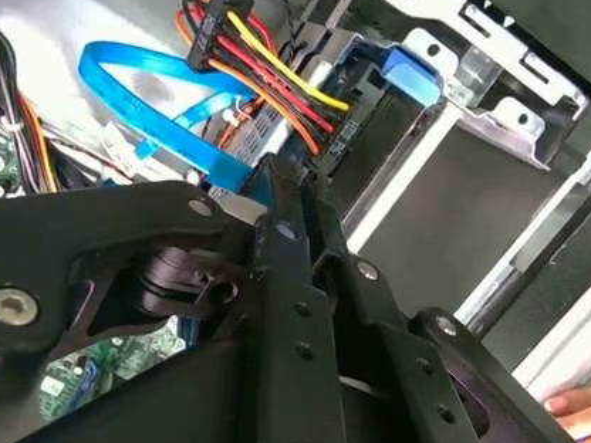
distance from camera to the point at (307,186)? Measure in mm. Approximately 160mm.
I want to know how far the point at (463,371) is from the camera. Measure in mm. Approximately 115mm.
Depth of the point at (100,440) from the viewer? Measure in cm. Approximately 6.3cm.
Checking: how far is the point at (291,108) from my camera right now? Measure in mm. Approximately 163mm.
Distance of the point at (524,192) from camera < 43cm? Yes.
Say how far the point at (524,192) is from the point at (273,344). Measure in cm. Approximately 15.7cm.
